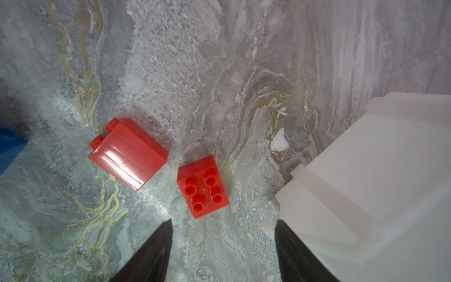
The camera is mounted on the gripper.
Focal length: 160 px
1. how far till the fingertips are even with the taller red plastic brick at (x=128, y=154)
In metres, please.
Approx. 0.031 metres
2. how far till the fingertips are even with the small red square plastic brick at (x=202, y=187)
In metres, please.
Approx. 0.033 metres
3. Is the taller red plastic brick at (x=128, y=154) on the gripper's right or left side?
Left
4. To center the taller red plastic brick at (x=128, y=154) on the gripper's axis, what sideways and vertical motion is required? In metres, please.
Left by 0.064 metres / up by 0.030 metres
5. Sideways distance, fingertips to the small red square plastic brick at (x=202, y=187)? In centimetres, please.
Left by 1.5 centimetres
